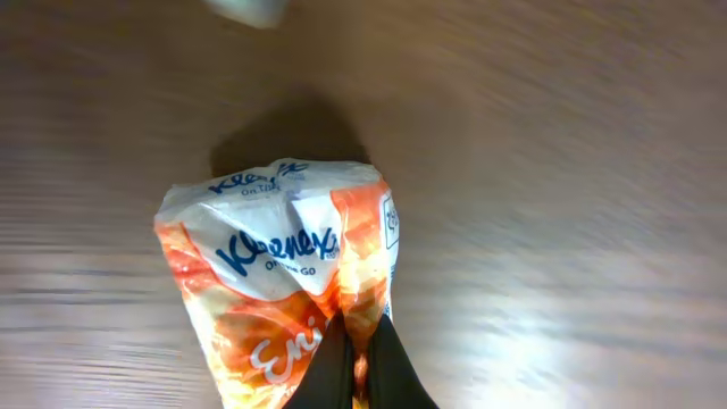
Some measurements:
Calculate the distance from the spot at <426, 119> to the spot at <345, 21>. I need it in centimeters. A rough figure will do. Don't use digits. Answer: three centimetres
What's the camera depth reading for the spot at <299, 314>? I need it in centimeters. A rough figure will do. Don't use digits. Answer: nine centimetres
The spot at <184, 128> to the spot at <565, 164>, how far? I need it in centimeters. A rough figure will do. Don't use digits. Answer: ten centimetres
